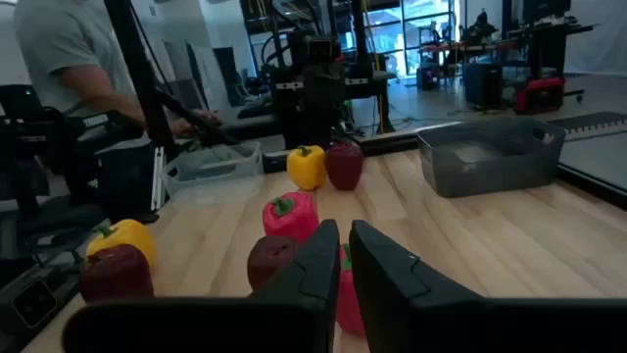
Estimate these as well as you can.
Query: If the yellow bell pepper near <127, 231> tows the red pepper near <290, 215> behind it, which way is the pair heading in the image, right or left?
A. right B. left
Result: B. left
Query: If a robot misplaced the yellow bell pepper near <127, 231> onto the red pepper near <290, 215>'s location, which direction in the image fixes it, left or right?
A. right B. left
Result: B. left
